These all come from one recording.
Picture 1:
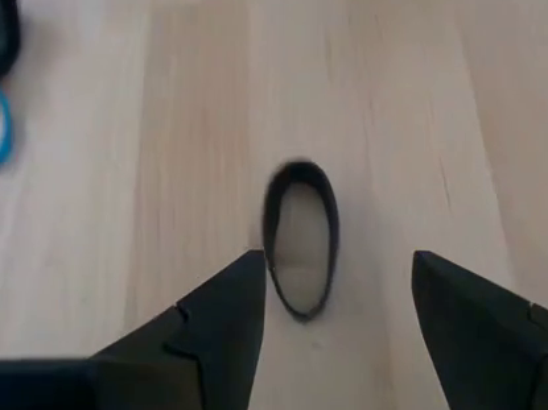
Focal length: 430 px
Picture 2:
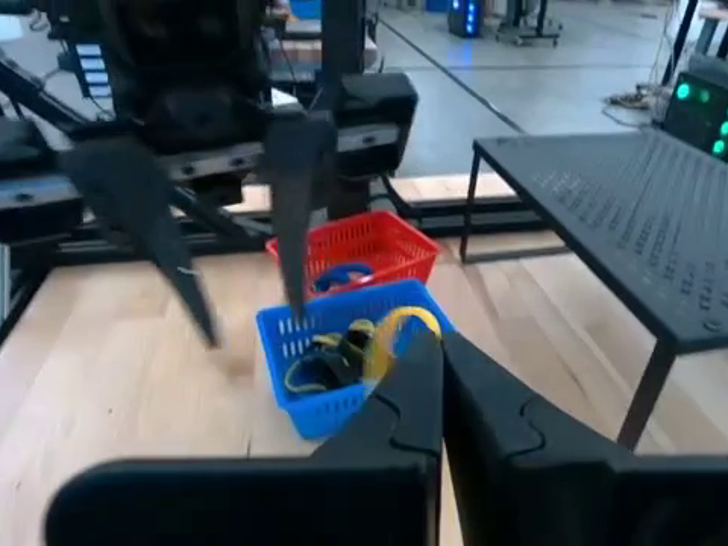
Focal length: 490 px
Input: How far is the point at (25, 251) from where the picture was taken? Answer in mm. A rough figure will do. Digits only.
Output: 565
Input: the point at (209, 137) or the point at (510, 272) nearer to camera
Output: point at (209, 137)
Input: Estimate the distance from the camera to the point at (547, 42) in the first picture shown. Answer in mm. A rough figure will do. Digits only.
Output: 175
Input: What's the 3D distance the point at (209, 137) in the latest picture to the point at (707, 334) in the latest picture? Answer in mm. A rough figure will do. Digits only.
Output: 273
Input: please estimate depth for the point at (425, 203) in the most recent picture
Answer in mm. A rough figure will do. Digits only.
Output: 683
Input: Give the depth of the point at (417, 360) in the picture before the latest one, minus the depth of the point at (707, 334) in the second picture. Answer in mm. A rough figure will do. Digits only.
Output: -115
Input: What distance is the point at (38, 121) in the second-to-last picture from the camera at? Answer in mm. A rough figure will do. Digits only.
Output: 195
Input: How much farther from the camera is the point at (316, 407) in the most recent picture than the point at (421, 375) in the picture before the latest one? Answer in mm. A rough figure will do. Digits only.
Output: 217
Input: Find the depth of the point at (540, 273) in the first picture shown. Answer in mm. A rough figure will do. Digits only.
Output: 146
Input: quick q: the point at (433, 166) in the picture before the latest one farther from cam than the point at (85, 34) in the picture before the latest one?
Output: No.
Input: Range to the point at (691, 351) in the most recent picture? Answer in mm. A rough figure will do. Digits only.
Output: 259
